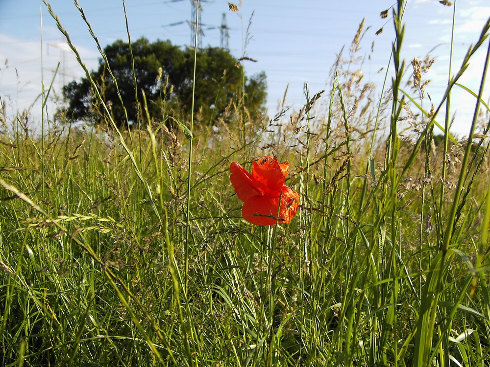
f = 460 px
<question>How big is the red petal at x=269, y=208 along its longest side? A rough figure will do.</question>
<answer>5 cm.</answer>
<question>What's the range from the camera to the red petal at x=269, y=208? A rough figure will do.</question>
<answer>41 cm.</answer>
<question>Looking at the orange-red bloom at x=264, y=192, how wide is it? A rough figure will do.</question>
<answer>7 cm.</answer>
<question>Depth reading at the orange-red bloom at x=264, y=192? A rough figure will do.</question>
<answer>42 cm.</answer>
